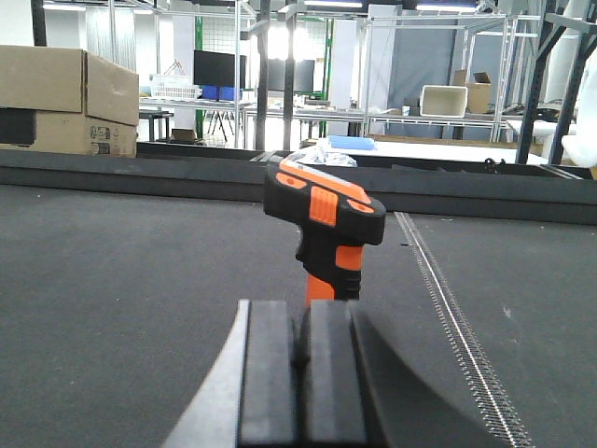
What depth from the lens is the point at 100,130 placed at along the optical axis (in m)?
1.067

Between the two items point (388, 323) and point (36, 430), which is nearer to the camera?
point (36, 430)

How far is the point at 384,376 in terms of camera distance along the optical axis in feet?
0.276

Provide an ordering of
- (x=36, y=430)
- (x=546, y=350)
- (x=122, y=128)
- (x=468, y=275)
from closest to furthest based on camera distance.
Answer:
(x=36, y=430) → (x=546, y=350) → (x=468, y=275) → (x=122, y=128)

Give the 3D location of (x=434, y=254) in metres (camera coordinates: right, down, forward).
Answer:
(0.211, 0.068, 0.710)

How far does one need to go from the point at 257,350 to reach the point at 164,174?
933mm

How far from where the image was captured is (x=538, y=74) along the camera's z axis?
187.3cm

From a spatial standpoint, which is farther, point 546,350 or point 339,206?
point 546,350

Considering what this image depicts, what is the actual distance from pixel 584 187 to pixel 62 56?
107.7cm

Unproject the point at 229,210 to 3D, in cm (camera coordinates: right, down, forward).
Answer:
(-13.3, 0.1, 90.3)

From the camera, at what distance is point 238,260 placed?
0.653 m

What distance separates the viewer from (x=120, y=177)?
0.989m

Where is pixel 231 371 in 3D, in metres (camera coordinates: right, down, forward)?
(-0.013, 0.031, 0.090)

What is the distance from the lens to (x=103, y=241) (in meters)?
0.707

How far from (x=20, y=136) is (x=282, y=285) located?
30.28 inches

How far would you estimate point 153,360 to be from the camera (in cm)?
41.5

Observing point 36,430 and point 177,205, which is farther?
point 177,205

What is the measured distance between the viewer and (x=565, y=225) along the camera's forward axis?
0.903 meters

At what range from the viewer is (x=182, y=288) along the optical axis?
0.560 m

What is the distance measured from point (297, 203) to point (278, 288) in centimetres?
25.1

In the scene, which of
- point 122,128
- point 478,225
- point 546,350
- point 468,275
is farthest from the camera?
point 122,128

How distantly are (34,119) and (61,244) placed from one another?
45.8 cm

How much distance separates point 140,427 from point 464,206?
0.764 m
